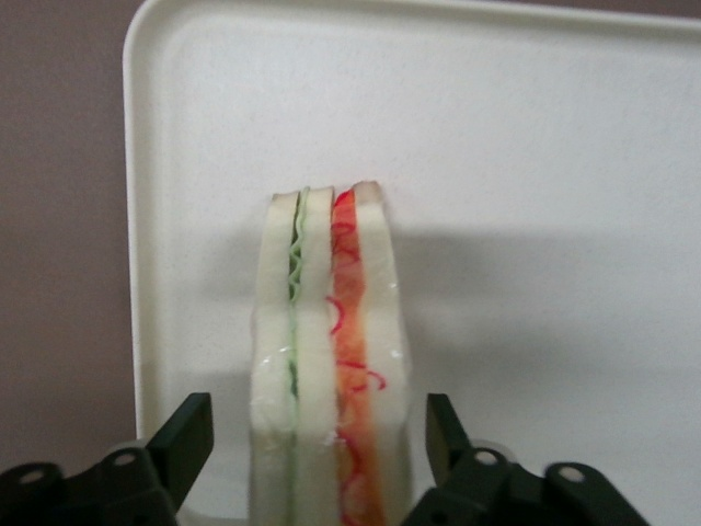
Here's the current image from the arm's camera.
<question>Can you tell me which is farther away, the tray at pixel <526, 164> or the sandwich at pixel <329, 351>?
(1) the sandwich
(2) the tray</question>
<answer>(2) the tray</answer>
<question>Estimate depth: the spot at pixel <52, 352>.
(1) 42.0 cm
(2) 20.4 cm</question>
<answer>(2) 20.4 cm</answer>
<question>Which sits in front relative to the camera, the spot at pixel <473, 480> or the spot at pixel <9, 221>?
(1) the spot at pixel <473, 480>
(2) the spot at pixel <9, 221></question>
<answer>(1) the spot at pixel <473, 480></answer>
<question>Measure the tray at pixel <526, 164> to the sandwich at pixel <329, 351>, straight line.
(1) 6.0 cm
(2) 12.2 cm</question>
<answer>(2) 12.2 cm</answer>
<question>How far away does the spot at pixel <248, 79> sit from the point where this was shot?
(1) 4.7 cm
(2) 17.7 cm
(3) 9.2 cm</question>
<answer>(2) 17.7 cm</answer>
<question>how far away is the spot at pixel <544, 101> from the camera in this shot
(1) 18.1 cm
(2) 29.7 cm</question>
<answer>(1) 18.1 cm</answer>
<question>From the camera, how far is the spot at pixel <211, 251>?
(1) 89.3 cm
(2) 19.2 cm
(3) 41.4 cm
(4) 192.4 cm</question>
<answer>(2) 19.2 cm</answer>
